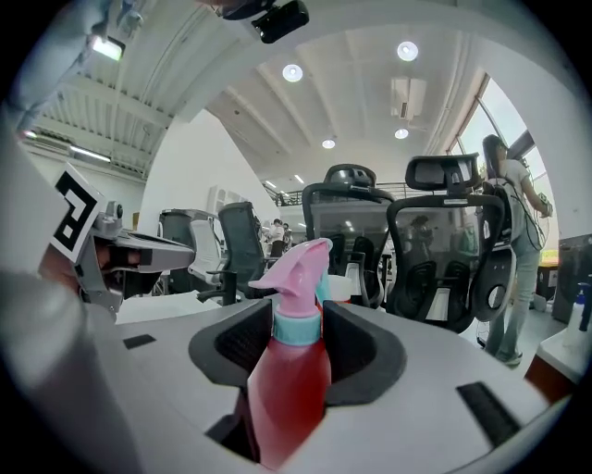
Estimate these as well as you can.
Which is closer to the camera if you compare the collar located at (297, 330) and the spot at (361, 171)?
collar located at (297, 330)

Which is closer to the camera if you compare the spot at (356, 142) and the spot at (336, 249)?
spot at (336, 249)

Which is closer to the camera if you compare the spot at (404, 295) and the spot at (250, 125)?
spot at (404, 295)

Which is closer to the camera if you compare the spot at (277, 133) and the spot at (387, 197)?
spot at (387, 197)

What is the distance between the spot at (277, 133) and the collar located at (297, 330), measured point to point in millimeters? Just the number.
6712

